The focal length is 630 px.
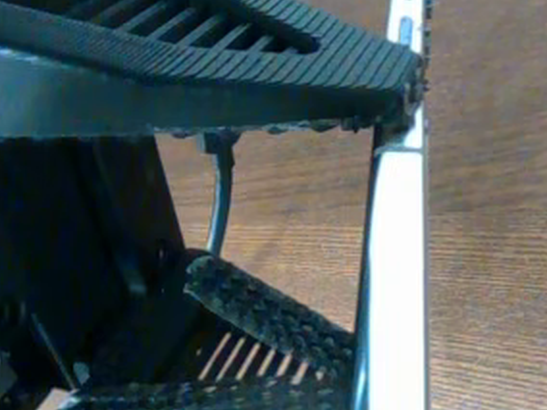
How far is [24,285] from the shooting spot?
0.139 metres

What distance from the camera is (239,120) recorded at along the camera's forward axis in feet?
0.292

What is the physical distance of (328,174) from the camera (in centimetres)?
33.7

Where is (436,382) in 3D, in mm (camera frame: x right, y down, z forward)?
(66, 72, 244)

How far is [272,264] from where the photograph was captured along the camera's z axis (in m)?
0.350

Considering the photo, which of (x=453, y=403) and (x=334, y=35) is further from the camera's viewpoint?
(x=453, y=403)

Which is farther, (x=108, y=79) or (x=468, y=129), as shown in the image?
(x=468, y=129)

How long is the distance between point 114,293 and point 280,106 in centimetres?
9.7

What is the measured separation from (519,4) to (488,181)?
0.085 metres

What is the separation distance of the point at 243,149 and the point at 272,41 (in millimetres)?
311

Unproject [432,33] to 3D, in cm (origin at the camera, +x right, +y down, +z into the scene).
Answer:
(8.0, -8.6, 31.0)

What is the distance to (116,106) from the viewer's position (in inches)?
3.48

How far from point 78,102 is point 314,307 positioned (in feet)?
0.782

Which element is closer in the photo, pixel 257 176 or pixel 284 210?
pixel 284 210

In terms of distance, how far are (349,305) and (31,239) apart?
0.180m

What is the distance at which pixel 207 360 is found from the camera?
155mm

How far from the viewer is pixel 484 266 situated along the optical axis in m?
0.243

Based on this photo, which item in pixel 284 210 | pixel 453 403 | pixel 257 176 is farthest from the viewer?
pixel 257 176

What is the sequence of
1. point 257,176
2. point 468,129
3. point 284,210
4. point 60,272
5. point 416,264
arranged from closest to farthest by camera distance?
point 416,264
point 60,272
point 468,129
point 284,210
point 257,176

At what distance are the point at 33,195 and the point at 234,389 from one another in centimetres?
5.8

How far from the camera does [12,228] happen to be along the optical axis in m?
0.135

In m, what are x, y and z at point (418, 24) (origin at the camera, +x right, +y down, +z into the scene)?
(0.028, -0.035, 0.120)

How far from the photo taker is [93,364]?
0.156 metres
